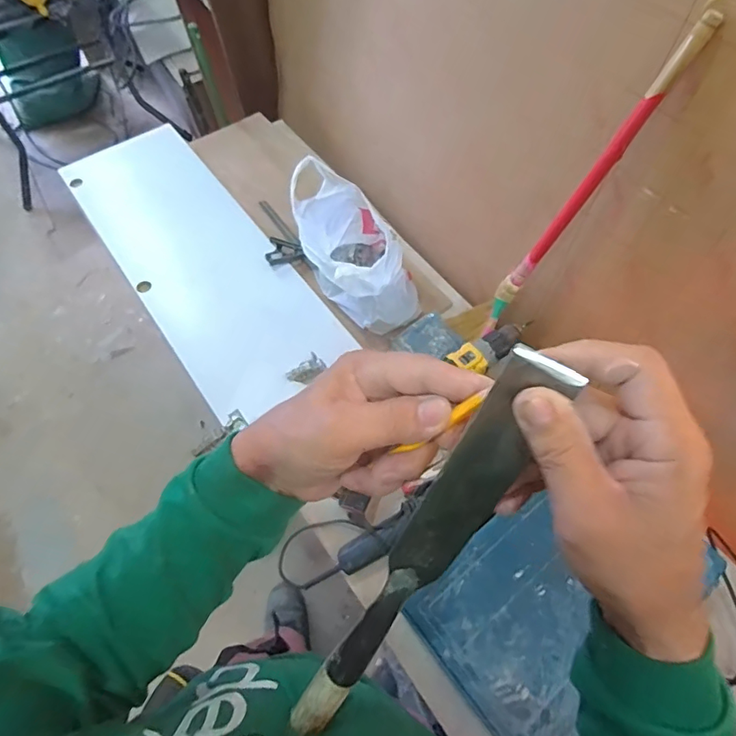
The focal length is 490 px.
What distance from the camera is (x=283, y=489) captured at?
31.9cm

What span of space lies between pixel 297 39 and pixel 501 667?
1707 mm

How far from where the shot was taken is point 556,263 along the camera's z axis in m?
0.948

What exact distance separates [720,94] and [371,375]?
0.648m

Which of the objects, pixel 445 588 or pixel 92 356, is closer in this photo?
pixel 445 588

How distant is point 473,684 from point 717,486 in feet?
1.892

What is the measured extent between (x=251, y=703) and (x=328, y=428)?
0.786 feet

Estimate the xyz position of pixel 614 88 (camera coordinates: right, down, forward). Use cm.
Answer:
(37.0, -41.7, 71.4)

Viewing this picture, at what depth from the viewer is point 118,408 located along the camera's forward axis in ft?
6.267

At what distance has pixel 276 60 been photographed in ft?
5.370

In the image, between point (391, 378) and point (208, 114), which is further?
point (208, 114)

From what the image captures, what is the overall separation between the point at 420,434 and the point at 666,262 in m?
0.703

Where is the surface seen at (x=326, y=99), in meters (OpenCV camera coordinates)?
(-0.122, -0.823, 1.530)

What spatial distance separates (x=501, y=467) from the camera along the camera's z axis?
0.866ft

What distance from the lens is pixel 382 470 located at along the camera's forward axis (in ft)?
0.940

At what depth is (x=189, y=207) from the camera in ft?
5.125

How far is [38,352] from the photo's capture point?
1971 millimetres

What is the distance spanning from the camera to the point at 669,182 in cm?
70.8

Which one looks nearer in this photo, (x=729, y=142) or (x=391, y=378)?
(x=391, y=378)

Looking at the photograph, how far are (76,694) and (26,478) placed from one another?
1793 millimetres

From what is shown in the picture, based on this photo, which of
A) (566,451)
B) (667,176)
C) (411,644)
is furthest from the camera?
(411,644)

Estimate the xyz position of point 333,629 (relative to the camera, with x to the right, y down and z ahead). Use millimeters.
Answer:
(-90, 734, 1389)

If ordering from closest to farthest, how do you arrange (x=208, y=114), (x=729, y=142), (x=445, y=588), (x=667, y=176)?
(x=729, y=142)
(x=667, y=176)
(x=445, y=588)
(x=208, y=114)
